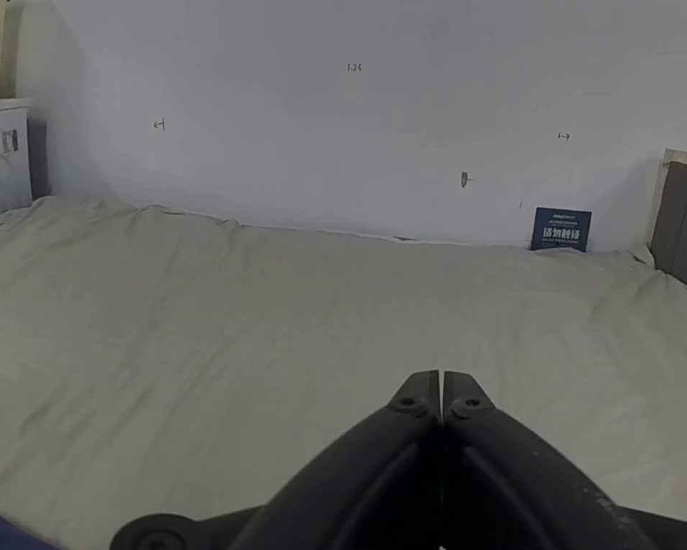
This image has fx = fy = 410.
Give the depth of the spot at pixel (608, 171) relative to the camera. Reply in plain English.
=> 97.1 cm.
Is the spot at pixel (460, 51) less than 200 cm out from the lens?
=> yep
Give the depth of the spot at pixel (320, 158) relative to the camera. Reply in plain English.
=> I'd estimate 114.0 cm.
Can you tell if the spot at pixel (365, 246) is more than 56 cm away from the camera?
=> yep
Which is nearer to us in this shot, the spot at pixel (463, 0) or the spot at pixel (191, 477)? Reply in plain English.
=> the spot at pixel (191, 477)
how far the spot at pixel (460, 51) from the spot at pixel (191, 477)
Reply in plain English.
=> About 107.4 cm.
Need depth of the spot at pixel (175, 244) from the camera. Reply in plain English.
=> Approximately 97.6 cm.
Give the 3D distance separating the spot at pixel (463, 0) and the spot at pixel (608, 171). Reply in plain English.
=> Estimated: 64.8 cm.
